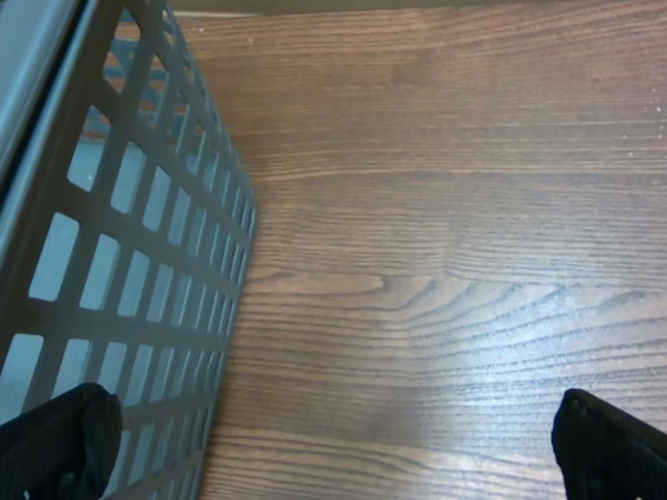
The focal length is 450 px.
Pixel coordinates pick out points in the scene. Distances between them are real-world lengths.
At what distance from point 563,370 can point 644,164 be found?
17.1cm

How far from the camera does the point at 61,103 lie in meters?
0.108

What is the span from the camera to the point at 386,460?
32.0 cm

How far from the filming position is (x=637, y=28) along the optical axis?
0.376 meters

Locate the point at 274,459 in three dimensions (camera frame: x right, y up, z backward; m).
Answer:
(-0.044, -0.154, -0.331)

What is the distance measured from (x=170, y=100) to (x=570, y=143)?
0.311m

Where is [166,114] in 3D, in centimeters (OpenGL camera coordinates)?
(-6.8, 5.5, -18.1)

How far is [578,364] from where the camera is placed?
0.318 metres

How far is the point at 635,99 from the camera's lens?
1.185 ft

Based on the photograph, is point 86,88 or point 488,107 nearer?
point 86,88

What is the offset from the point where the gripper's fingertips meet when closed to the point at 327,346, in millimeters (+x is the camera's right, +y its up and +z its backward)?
(-3, -40, -251)

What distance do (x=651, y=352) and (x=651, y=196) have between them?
11.6 centimetres

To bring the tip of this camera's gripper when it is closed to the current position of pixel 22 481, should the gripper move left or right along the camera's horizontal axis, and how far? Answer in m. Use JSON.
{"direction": "left", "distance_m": 0.046}

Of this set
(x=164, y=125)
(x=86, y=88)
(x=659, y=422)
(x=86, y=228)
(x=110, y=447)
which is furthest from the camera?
(x=659, y=422)

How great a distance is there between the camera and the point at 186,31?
0.446 metres

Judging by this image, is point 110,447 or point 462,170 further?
point 462,170

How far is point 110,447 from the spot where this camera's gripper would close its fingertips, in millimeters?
47

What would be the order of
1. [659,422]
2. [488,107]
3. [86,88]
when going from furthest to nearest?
[488,107] > [659,422] > [86,88]

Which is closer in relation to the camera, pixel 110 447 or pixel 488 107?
pixel 110 447

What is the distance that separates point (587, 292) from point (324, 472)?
231 millimetres

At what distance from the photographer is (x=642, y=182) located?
13.54 inches

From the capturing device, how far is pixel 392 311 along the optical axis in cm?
34.6

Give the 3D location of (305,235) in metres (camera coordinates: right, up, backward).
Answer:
(-0.023, 0.012, -0.372)

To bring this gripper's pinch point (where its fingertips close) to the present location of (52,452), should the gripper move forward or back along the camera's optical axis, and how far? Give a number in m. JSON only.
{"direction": "back", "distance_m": 0.019}

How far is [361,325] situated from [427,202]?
0.367 feet

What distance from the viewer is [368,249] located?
362 millimetres

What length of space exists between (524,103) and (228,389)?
13.10 inches
